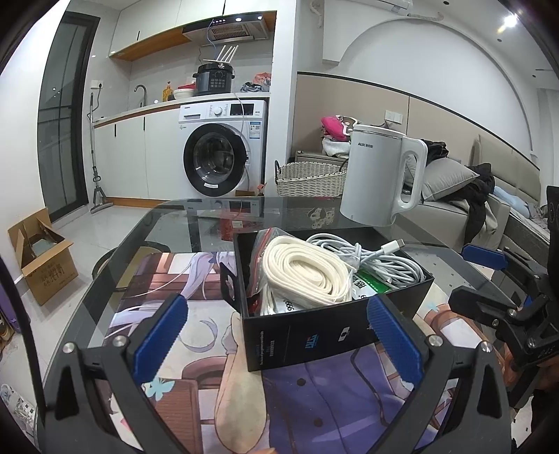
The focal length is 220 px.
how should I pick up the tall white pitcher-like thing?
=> Grip it by the side handle and keep it upright in case there's liquid inside.
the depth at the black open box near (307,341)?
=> 14.9 cm
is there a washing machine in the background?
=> Yes, there's a white front-loader under the counter.
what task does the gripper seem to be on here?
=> sorting or packing cables
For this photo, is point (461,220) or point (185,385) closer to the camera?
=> point (185,385)
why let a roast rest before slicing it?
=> Resting lets the meat hold on to more of its juices when it's cut.
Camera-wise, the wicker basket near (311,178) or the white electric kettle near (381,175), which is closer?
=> the white electric kettle
